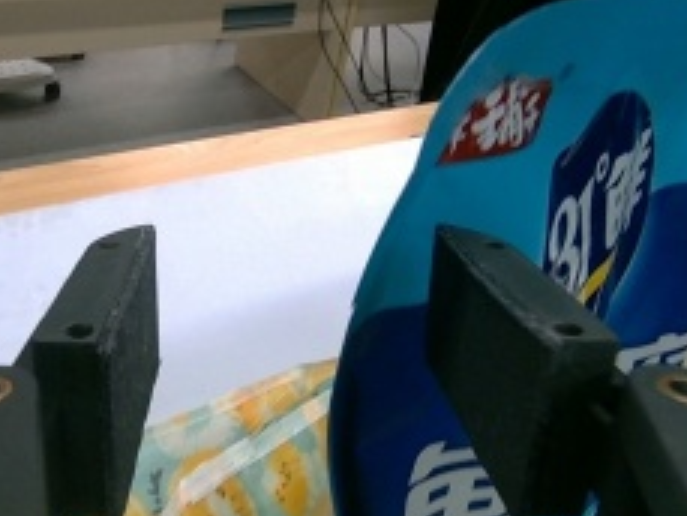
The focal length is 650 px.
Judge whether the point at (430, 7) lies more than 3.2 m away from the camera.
No
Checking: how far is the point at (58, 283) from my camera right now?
0.398 m
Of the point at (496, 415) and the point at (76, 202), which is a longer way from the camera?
The point at (76, 202)
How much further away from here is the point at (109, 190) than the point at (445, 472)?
0.356 m
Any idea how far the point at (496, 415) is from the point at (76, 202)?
0.449 m
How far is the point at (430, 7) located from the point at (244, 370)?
1.779 m
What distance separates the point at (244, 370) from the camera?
0.373 m
